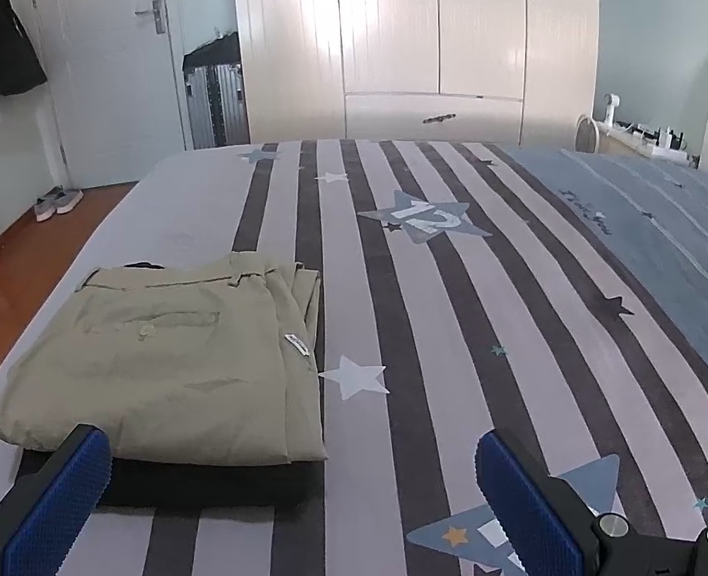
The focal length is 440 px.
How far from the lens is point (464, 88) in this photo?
62.38 inches

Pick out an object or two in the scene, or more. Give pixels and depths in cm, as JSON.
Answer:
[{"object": "black garment", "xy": [206, 487], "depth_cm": 29.0}]

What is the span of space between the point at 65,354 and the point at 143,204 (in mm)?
568

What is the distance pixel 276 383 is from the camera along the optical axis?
0.315 meters

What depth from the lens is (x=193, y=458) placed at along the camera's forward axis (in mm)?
280

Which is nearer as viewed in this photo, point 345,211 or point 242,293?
point 242,293

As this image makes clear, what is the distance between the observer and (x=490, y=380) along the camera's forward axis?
43.1 cm

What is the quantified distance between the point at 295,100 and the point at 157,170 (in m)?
0.766

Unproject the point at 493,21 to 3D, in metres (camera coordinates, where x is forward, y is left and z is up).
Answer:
(1.436, -0.586, 1.038)

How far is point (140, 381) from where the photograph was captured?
1.001 ft

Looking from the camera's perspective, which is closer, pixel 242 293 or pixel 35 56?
pixel 242 293

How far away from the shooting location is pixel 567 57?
1.519 meters

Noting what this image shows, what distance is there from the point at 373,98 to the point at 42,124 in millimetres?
1793

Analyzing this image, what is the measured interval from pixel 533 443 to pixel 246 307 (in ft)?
0.964

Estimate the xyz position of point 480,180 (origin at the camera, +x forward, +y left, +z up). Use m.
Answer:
(0.893, -0.275, 0.227)

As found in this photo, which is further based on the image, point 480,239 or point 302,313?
point 480,239

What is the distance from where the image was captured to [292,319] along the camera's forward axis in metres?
0.385

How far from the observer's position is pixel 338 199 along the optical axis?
0.792 metres
